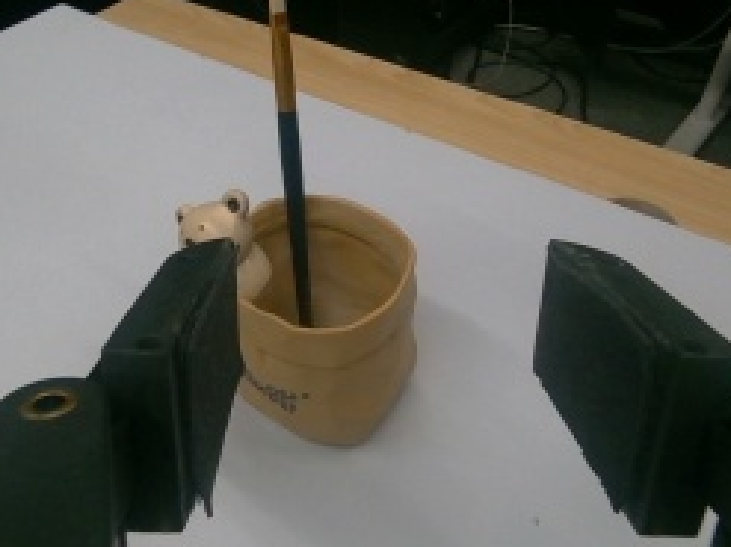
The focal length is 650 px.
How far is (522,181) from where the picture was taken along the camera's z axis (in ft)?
1.28

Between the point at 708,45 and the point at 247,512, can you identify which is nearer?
the point at 247,512

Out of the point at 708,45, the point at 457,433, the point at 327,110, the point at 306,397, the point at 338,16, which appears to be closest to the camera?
the point at 306,397

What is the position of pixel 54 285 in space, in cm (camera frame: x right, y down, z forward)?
(-17.0, 0.7, 34.2)

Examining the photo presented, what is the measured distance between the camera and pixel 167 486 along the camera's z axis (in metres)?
0.07

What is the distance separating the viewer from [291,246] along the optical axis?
268 millimetres

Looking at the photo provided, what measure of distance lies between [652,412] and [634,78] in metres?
1.90

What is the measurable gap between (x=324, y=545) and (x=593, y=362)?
186mm

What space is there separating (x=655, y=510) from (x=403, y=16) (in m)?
1.65

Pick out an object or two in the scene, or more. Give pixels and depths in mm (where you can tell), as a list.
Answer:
- slim dark brush (291, 146): 245 mm
- tan pot (329, 317)

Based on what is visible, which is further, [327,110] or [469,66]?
[469,66]

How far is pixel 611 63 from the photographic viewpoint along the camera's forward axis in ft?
5.99

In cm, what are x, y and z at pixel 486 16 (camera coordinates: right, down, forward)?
(35.1, -75.1, 188.4)

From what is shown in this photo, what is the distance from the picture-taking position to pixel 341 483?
10.24 inches

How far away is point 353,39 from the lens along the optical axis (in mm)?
1578

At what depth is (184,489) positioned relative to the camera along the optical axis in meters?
0.08

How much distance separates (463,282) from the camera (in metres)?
0.33

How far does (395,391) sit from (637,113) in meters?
1.60
